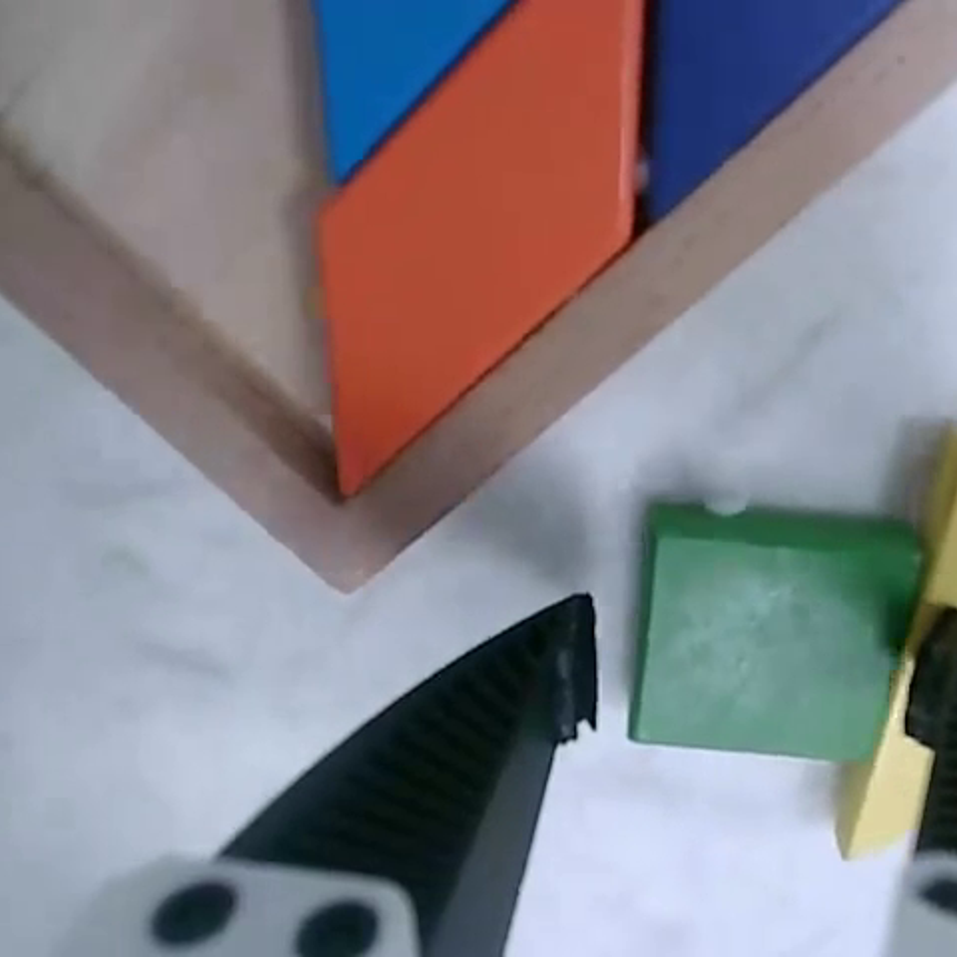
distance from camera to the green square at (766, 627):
0.12 m
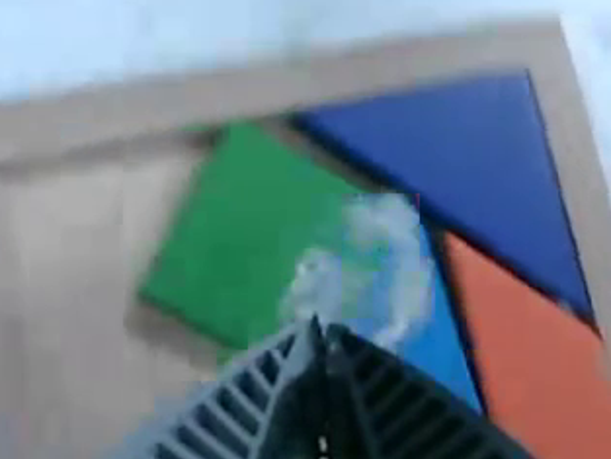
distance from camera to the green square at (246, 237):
0.15 m
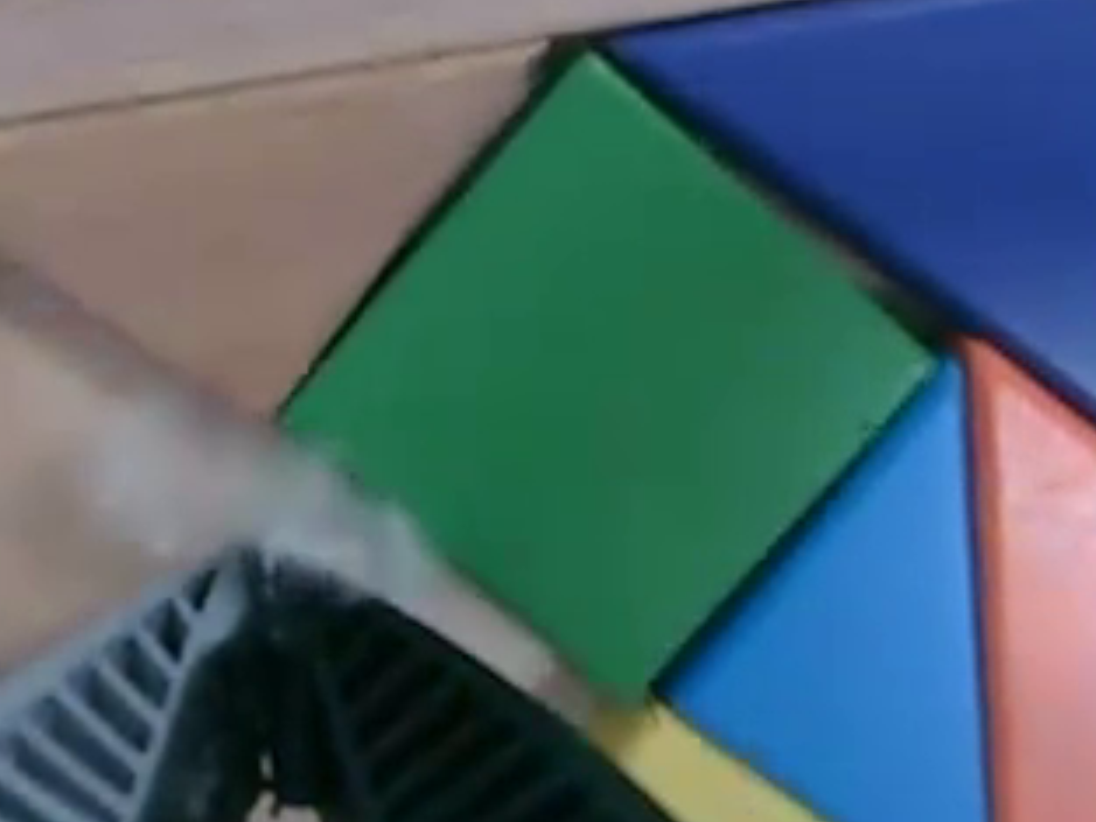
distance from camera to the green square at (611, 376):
0.11 m
